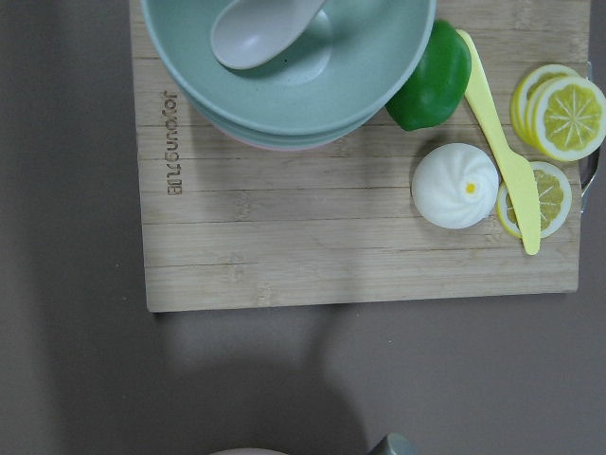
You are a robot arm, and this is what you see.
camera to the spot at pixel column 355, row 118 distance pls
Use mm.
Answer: Approx. 202 millimetres.
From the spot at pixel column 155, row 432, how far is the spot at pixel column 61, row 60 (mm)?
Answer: Approx. 286 millimetres.
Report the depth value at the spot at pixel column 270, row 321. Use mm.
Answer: Approx. 341 millimetres.
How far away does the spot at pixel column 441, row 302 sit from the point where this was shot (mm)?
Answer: Approx. 353 millimetres.
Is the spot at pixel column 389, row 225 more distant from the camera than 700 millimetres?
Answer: No.
